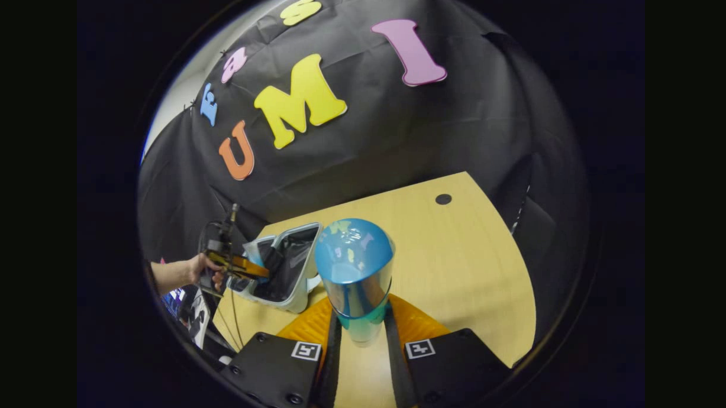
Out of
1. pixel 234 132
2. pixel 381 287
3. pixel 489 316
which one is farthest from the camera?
pixel 234 132

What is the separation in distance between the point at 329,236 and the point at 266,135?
798mm

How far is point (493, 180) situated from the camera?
59.9 centimetres

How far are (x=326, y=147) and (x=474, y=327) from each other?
73.2cm

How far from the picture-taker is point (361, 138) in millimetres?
604

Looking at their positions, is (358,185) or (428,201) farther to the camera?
(358,185)

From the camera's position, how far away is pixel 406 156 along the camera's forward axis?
62.2 centimetres

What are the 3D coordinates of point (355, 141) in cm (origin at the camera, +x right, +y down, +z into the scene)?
(-2.4, -25.0, 61.4)

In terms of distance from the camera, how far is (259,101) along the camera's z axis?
0.567m

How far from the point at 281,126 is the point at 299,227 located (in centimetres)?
46.0

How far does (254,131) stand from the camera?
67.5cm

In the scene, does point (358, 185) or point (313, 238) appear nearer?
point (313, 238)

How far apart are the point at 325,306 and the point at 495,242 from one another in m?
0.411

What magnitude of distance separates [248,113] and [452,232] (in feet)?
3.107

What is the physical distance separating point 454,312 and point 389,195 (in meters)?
0.527

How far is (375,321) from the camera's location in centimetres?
10.2

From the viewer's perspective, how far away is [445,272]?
0.343m

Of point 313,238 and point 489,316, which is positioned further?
point 313,238

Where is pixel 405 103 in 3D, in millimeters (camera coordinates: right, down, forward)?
(132, -360, 495)

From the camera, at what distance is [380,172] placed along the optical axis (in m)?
0.682

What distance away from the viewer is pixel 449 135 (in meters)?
0.535

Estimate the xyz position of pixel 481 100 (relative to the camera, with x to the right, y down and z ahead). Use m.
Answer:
(0.394, -0.396, 0.427)

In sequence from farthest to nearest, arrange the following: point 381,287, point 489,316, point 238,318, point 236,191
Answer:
point 236,191, point 238,318, point 489,316, point 381,287
